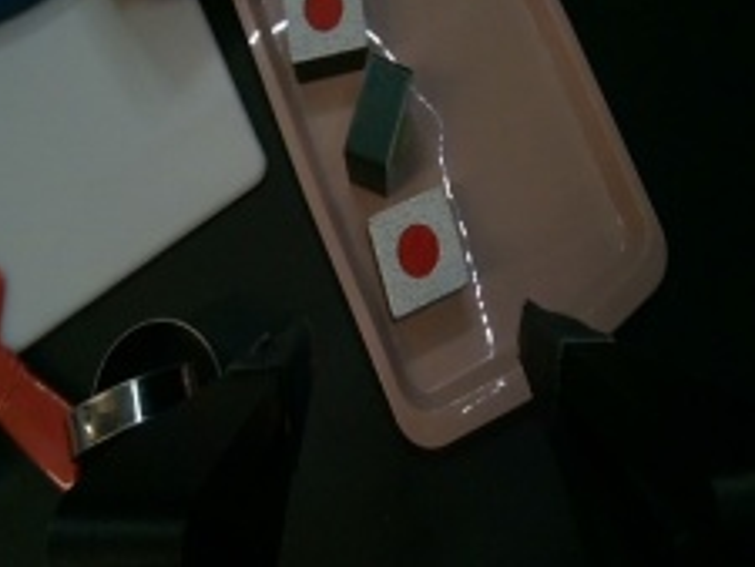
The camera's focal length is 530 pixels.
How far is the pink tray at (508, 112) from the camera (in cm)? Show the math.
Actual size ~ 15.1 cm
Opposite edges: (307, 193), (589, 68)
Size in pixels = sqrt((589 - 307)**2 + (193 - 68)**2) = 308 px
Depth = focal length * actual size / size in pixels = 530 * 15.1 / 308 = 26.0 cm
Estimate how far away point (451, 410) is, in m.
0.242
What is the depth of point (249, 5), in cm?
26.0
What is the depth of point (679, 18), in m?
0.282
